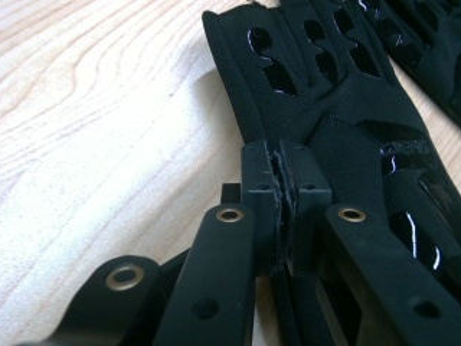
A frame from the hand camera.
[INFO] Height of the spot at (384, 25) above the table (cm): 0.0
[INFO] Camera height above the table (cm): 11.4
